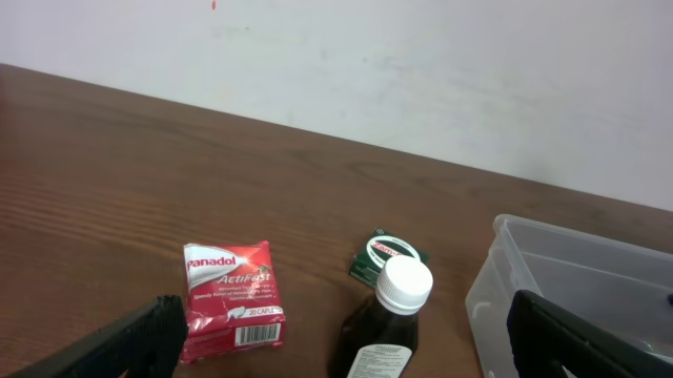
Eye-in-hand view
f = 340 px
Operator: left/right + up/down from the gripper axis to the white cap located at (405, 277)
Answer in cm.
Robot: Move 3.8 cm right and 5.8 cm down.
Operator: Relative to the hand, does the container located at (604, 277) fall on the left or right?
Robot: The answer is right.
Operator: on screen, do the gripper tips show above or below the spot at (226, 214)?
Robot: In the image, the gripper tips are below the spot at (226, 214).
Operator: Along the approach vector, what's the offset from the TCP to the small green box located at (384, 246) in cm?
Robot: Approx. 21.7 cm.
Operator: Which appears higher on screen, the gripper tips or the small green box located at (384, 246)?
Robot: In the picture, the small green box located at (384, 246) appears higher than the gripper tips.
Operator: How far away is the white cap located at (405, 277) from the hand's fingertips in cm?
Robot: 10.8 cm.
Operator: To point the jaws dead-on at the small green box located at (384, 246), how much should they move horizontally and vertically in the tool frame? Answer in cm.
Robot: Move 4.6 cm right and 13.3 cm down.
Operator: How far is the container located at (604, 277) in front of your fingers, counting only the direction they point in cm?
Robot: It's 18.3 cm.
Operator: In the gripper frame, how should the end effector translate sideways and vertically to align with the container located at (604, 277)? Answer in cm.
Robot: The gripper should go 25.3 cm right and 14.5 cm down.
